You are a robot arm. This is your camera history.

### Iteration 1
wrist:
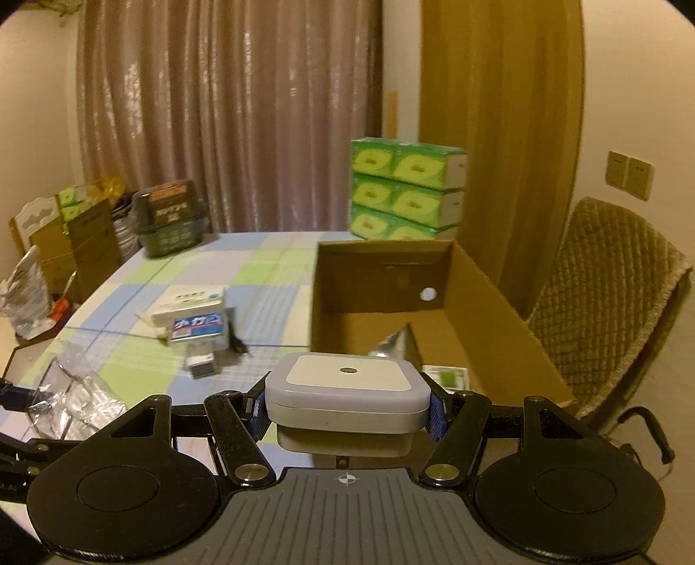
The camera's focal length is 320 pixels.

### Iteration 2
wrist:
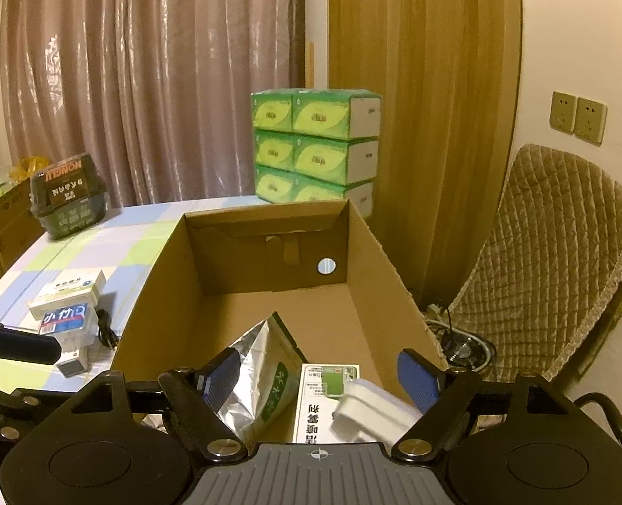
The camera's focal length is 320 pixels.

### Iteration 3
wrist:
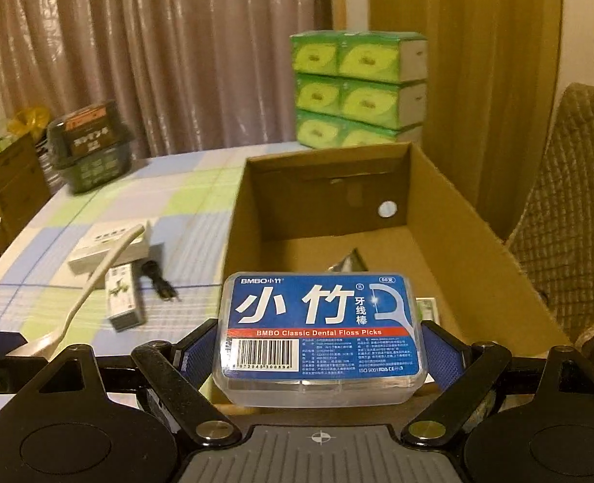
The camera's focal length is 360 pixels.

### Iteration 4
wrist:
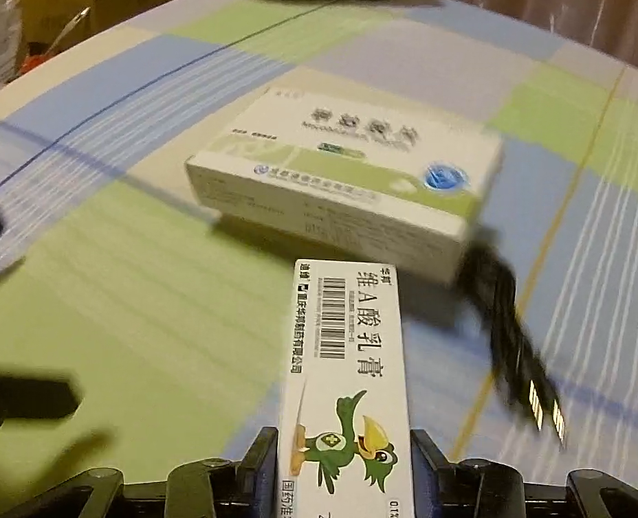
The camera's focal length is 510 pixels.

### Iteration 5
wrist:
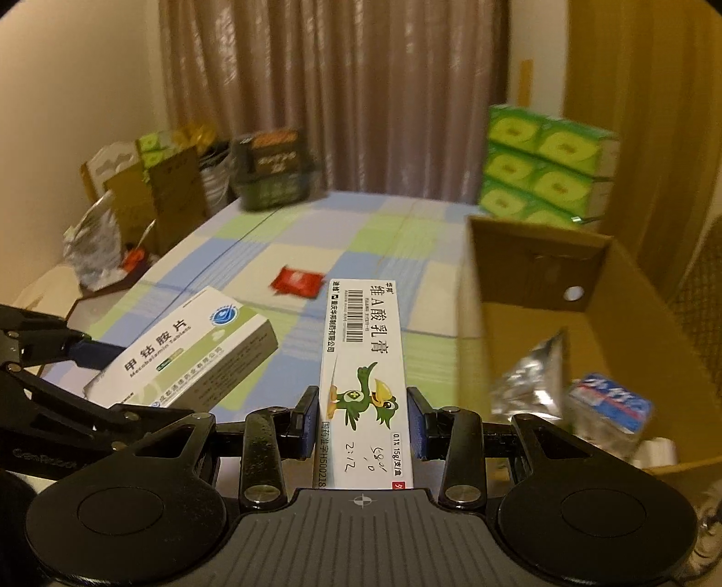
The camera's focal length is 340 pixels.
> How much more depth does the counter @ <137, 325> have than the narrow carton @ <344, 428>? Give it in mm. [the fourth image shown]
70 millimeters
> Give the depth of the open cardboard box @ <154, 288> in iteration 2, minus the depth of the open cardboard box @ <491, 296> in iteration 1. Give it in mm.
-91 millimeters
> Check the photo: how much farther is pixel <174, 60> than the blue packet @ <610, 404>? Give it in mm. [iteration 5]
1218 millimeters
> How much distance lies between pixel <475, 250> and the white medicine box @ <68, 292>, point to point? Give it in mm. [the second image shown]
1002 millimeters
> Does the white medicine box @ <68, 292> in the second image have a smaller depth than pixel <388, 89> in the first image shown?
yes
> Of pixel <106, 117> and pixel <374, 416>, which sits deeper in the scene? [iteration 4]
pixel <106, 117>
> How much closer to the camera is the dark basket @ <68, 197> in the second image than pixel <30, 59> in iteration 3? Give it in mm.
767 millimeters
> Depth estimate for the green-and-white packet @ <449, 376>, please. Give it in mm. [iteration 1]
374 millimeters
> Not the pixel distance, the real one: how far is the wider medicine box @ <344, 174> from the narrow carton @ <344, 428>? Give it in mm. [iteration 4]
103 millimeters
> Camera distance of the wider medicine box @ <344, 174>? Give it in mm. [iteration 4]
198 millimeters
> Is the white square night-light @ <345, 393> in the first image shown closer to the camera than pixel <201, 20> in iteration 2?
yes
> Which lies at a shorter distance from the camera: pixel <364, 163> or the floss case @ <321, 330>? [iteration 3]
the floss case @ <321, 330>
